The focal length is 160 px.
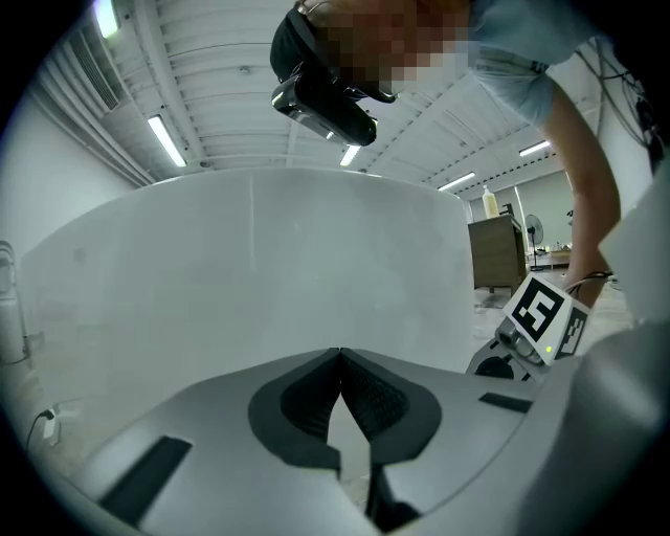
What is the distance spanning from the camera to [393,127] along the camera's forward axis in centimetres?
211.2

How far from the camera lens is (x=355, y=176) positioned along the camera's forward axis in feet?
0.671

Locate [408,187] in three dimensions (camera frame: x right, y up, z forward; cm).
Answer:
(11.8, 13.2, 23.1)

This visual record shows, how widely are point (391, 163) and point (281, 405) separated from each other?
165.76 inches

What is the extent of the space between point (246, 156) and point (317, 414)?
3.385 meters

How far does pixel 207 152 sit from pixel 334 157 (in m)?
2.506

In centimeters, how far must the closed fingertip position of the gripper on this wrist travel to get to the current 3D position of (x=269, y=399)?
6.6

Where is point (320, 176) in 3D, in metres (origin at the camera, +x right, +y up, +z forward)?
(-0.022, 0.121, 0.191)

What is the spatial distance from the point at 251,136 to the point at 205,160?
36.64 inches

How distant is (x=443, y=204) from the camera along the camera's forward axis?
0.841ft

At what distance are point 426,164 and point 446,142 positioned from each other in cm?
83.1

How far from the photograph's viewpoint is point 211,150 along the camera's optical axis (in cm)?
201.2

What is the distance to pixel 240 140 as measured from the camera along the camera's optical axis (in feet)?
6.669

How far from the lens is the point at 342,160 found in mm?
2648

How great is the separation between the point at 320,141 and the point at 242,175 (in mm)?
3181

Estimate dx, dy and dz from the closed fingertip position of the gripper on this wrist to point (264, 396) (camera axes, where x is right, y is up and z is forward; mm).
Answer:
(-43, -8, -50)

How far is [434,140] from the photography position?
2.324 m

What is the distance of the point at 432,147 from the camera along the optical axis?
98.88 inches

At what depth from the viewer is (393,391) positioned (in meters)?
0.062

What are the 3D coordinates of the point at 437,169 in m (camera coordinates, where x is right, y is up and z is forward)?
(2.568, 2.555, 3.278)
